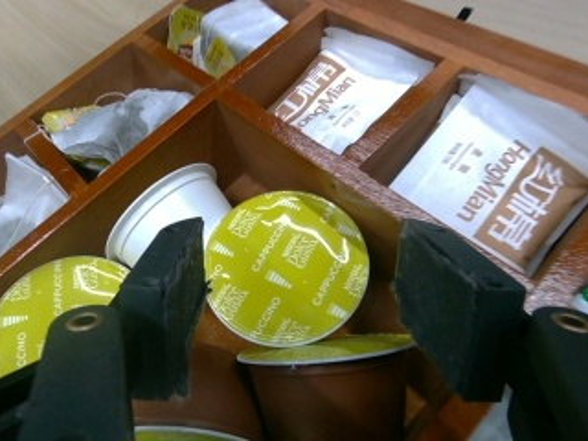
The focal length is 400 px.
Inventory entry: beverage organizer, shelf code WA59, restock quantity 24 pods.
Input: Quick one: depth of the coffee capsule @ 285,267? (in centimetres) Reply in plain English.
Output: The camera depth at the coffee capsule @ 285,267 is 12.6 cm.
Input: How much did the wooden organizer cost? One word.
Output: Unknown
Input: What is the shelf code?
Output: The shelf code is WA59.
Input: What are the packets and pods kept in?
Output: They are in a brown wooden box divided into compartments.
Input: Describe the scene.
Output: A brown wooden box with several compartments holds drink supplies. Pods with yellow-green cappuccino lids sit in a large compartment, with tea bags and white-and-brown HongMian packets in the smaller ones. Dark gripper fingers reach in from the bottom of the view.
